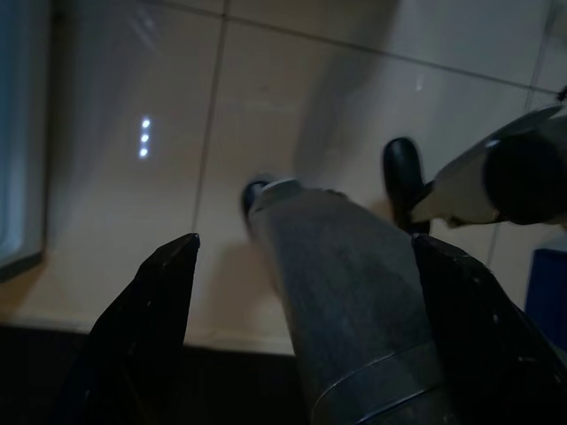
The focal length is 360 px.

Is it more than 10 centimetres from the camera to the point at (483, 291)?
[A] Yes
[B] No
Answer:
[B]
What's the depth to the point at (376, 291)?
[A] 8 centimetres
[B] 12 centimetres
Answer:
[B]
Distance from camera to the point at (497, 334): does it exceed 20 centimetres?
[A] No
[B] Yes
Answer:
[A]
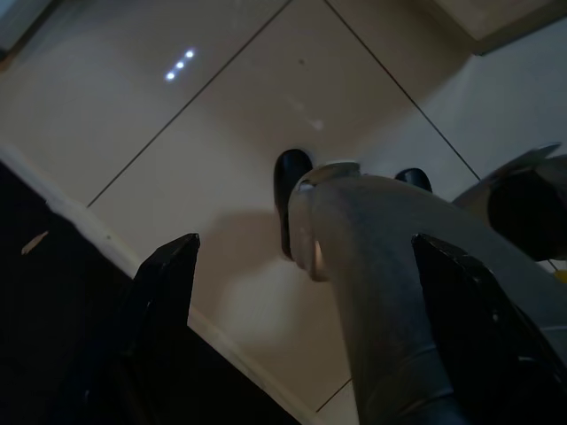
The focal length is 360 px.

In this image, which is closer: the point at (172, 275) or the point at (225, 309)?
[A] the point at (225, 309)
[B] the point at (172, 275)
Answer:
[B]
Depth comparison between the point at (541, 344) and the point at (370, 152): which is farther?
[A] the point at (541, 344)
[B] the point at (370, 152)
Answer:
[B]
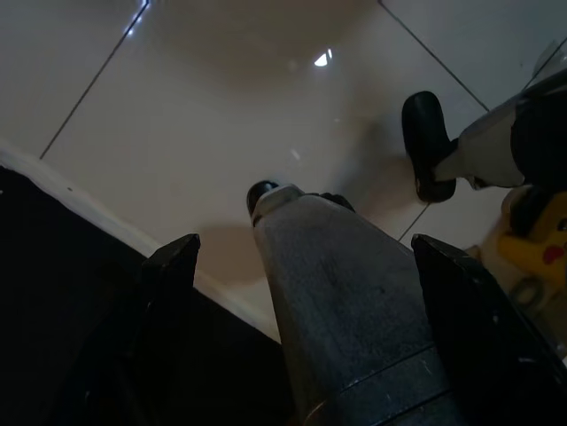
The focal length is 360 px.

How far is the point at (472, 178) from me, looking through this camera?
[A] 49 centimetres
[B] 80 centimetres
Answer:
[A]
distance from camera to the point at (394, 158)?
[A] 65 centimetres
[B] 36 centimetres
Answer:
[A]
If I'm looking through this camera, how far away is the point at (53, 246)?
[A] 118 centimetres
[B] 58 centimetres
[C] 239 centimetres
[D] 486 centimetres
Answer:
[B]
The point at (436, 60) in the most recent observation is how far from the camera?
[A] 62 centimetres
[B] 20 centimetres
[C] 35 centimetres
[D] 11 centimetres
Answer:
[A]
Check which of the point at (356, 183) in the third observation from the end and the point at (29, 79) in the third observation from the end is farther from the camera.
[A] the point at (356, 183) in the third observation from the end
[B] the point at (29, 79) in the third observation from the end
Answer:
[A]
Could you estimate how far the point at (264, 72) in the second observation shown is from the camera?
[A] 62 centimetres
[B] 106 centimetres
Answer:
[A]
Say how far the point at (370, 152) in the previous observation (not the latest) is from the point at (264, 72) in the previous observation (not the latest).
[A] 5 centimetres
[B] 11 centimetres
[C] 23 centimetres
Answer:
[C]
